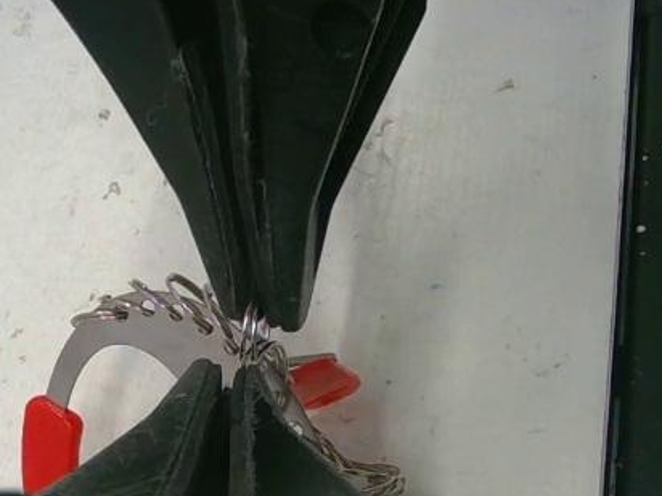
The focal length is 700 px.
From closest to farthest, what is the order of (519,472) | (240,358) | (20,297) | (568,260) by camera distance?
(240,358), (519,472), (568,260), (20,297)

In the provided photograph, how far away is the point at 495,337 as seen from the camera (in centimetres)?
21.6

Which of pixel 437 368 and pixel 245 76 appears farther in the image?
pixel 437 368

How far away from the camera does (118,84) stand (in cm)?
11.0

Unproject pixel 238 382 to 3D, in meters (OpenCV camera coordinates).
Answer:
(-0.017, 0.025, 0.128)

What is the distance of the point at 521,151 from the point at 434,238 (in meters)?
0.041

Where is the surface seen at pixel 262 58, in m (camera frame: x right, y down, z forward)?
(-0.010, -0.027, 0.102)

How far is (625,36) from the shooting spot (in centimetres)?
25.2

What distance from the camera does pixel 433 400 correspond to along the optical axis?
211 mm

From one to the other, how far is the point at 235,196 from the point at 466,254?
120 mm

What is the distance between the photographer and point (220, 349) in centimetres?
15.4

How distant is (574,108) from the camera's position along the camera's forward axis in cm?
24.4

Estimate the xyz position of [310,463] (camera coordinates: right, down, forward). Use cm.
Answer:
(-0.3, 2.8, 8.8)

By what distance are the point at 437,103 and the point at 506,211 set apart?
4.9 centimetres

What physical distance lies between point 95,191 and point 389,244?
0.386ft

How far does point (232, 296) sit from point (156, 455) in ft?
0.191

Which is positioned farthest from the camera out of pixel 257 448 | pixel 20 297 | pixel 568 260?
pixel 20 297

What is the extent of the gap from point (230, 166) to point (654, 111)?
0.171 meters

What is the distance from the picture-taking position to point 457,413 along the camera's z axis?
0.209 metres

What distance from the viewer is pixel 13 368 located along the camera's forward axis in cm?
24.2

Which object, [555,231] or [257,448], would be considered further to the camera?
[555,231]

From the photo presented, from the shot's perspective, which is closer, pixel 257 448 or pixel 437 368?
pixel 257 448

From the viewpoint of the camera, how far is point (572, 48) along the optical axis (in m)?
0.254
